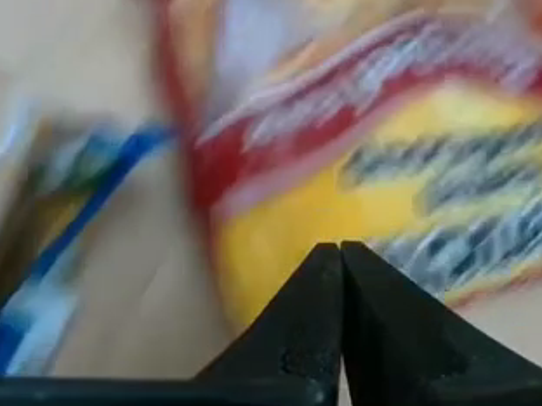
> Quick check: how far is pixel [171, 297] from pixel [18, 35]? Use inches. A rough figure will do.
Around 3 inches
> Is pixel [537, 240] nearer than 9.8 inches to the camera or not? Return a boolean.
True
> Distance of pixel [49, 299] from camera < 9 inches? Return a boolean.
True
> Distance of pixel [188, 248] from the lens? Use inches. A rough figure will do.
Around 6 inches
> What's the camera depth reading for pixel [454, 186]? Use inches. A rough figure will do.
Around 5 inches
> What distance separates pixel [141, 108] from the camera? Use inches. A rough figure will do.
Around 6 inches
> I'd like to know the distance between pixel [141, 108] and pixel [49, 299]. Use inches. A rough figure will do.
Around 2 inches
